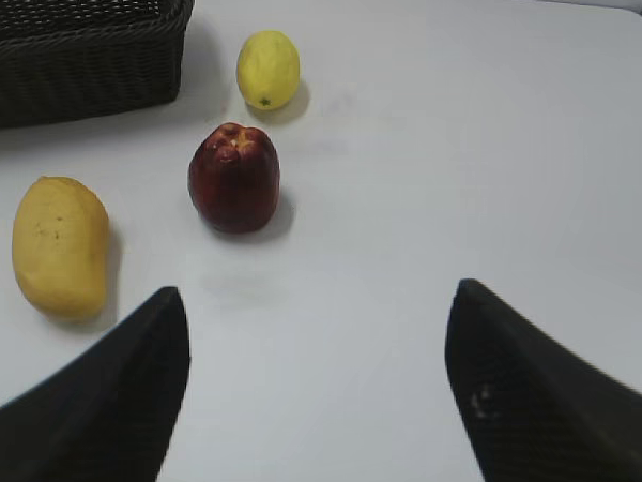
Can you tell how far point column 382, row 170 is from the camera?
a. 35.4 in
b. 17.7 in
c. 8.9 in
b. 17.7 in
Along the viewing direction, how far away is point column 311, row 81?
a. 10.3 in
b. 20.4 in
b. 20.4 in
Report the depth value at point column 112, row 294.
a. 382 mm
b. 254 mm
a. 382 mm
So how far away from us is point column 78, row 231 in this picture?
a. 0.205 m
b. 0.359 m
b. 0.359 m
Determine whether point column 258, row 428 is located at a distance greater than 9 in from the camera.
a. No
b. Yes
b. Yes
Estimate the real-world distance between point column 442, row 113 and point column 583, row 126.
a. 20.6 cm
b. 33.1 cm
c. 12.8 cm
c. 12.8 cm
